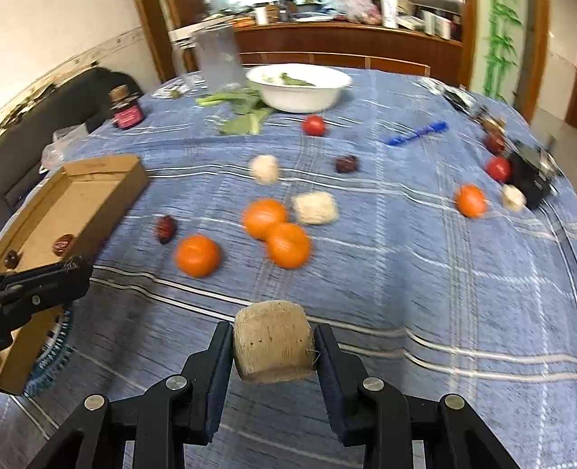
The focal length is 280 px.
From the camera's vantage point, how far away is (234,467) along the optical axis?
11.7cm

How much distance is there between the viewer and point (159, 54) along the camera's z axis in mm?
1200

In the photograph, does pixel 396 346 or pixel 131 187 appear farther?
pixel 131 187

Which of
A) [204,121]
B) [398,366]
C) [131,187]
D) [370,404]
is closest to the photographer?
[370,404]

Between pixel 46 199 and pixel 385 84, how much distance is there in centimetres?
62.7

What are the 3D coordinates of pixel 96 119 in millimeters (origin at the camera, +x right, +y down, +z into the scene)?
(-891, -569, 1010)

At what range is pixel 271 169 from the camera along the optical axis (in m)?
0.271

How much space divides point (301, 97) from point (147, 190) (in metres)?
0.235

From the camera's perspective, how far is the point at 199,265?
0.654 feet

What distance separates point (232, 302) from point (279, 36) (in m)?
0.994

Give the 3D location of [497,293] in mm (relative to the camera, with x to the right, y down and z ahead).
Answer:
(170, 43, 174)

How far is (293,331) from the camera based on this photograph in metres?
0.100

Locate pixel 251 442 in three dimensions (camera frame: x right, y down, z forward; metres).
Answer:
(-0.020, 0.121, 0.128)

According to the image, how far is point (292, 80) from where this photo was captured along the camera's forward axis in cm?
40.6

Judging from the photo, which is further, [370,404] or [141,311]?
[141,311]

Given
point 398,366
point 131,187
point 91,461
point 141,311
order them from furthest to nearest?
point 131,187 → point 141,311 → point 398,366 → point 91,461

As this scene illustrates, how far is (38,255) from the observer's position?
251 mm

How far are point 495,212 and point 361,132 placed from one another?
19.0 cm

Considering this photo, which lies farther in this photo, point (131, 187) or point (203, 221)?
point (131, 187)

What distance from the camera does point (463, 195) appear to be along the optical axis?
0.225m

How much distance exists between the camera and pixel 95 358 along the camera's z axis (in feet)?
0.542

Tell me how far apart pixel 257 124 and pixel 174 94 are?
0.307 m

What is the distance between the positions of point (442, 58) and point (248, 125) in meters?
0.740
